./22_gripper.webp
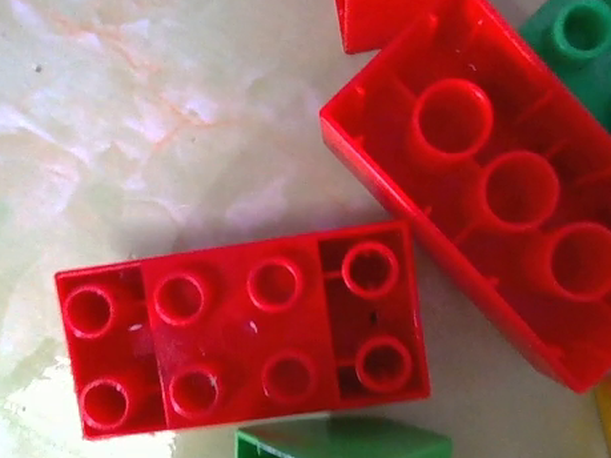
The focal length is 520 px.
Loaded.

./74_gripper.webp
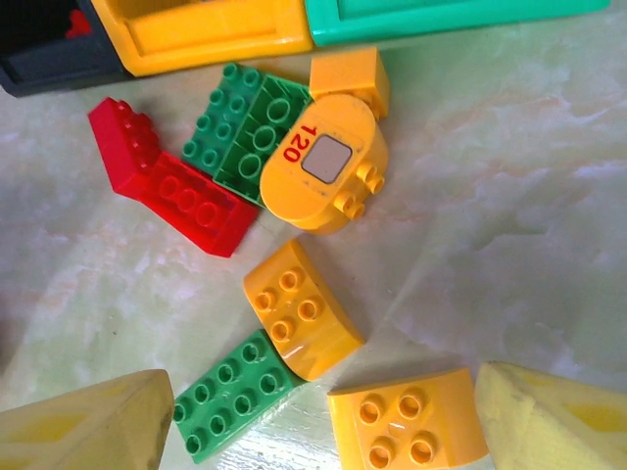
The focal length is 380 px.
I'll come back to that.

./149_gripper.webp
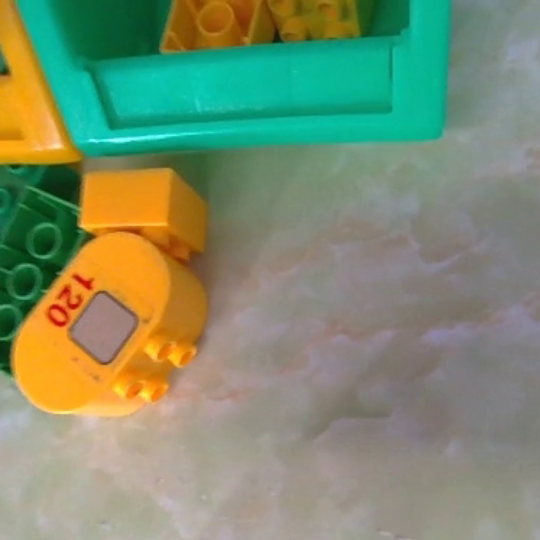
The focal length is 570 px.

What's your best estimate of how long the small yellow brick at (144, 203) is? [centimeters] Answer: That's around 4.2 cm.
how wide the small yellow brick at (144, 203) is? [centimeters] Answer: Approximately 2.2 cm.
